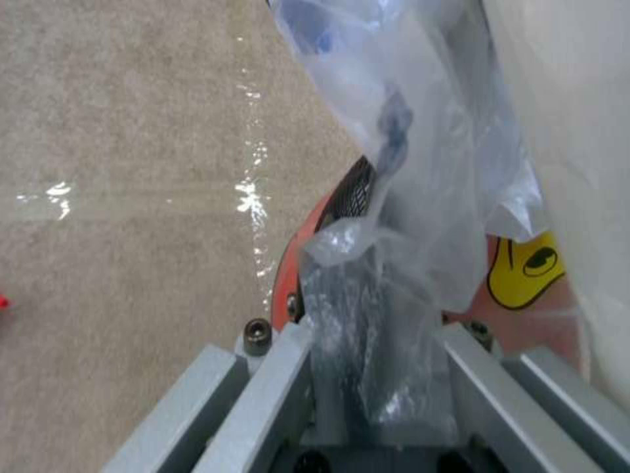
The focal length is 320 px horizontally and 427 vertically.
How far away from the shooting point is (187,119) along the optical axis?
0.515m

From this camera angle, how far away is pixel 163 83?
521 millimetres

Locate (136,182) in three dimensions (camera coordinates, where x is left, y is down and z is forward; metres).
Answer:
(0.250, -0.056, 0.454)

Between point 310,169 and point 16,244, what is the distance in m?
0.407

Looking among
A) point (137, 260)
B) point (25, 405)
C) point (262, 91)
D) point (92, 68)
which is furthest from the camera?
point (262, 91)

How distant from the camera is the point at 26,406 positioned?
337 millimetres

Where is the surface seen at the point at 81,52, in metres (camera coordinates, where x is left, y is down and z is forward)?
(0.356, -0.210, 0.491)

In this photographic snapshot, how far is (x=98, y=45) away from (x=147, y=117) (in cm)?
12.3

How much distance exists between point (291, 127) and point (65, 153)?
0.338m

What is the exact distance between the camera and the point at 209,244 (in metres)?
0.460

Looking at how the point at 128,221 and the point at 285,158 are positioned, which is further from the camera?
the point at 285,158

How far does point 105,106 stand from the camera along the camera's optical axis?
477 mm

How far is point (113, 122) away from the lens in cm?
47.3

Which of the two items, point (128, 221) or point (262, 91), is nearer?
point (128, 221)

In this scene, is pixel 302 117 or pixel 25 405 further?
pixel 302 117

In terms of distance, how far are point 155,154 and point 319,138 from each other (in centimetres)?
27.8

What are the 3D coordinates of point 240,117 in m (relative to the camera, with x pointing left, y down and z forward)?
(0.125, -0.151, 0.551)

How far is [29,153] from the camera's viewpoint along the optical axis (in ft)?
1.379

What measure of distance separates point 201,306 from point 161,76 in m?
0.299

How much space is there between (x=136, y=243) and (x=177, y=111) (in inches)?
7.07

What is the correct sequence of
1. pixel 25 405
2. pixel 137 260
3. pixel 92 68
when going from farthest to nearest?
pixel 92 68 > pixel 137 260 > pixel 25 405

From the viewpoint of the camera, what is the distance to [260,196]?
513 millimetres

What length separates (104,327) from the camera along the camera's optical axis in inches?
15.13
